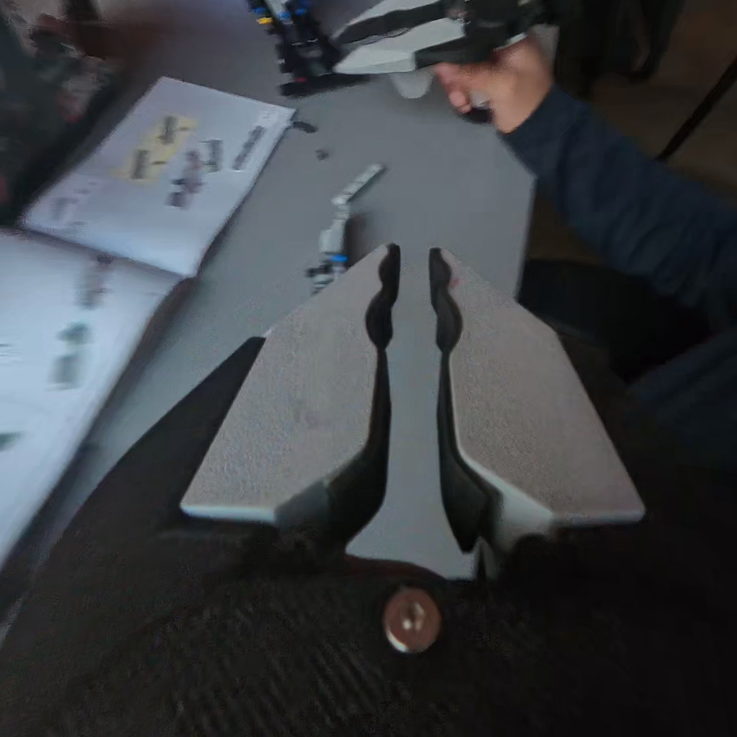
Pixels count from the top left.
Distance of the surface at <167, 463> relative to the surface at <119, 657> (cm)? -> 2.7
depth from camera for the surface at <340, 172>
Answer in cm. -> 38.9
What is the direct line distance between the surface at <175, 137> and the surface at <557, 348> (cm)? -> 41.2
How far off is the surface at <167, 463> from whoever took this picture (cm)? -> 7.7
